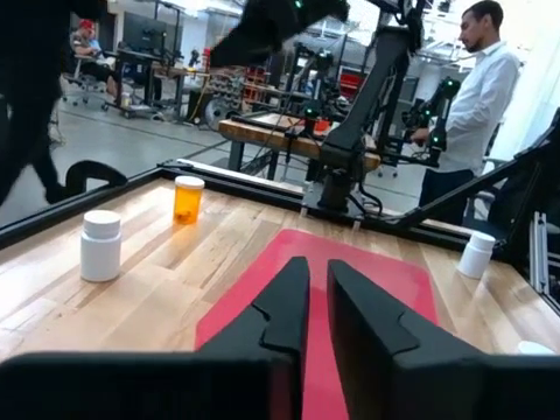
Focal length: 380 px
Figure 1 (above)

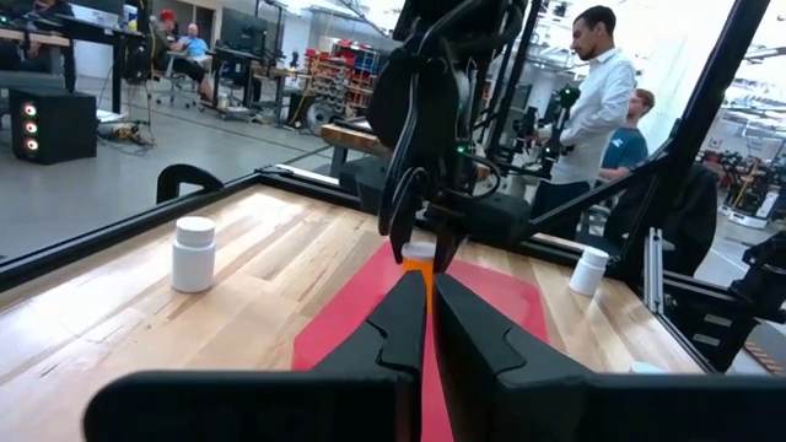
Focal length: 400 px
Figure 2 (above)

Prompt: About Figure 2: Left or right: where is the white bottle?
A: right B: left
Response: B

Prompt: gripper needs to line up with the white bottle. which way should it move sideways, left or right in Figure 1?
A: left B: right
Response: A

